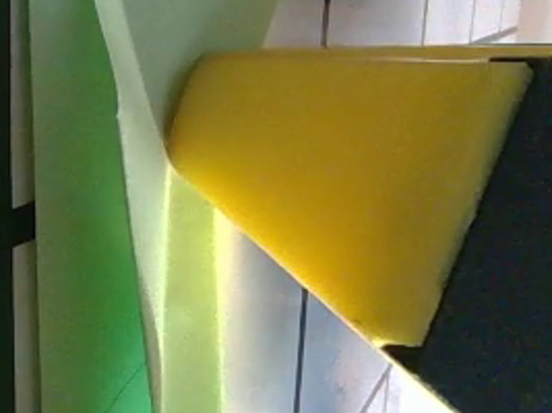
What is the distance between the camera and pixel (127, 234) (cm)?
9.8
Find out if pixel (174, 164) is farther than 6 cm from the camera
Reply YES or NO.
YES
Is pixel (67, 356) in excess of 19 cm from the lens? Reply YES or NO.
NO
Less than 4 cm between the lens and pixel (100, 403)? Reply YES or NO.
NO
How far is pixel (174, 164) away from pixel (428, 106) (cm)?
3.2
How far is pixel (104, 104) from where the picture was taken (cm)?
8.8
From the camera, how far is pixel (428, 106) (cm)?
9.2
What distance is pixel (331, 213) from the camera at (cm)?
9.5
